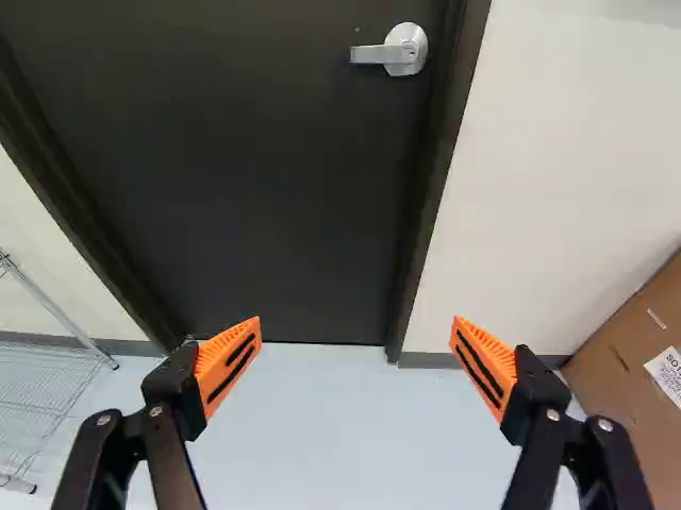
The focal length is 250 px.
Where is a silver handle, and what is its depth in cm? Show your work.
Location: (402, 53)
Opposite edges: (350, 49), (427, 49)
Span in the image = 427 − 350 = 77 px
Actual span ≈ 14.0 cm
Depth = focal length × actual span / span in the image = 250 × 14.0 / 77 = 45.5 cm
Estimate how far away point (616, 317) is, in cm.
77.0
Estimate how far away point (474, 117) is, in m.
0.481
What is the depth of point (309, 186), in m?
0.652
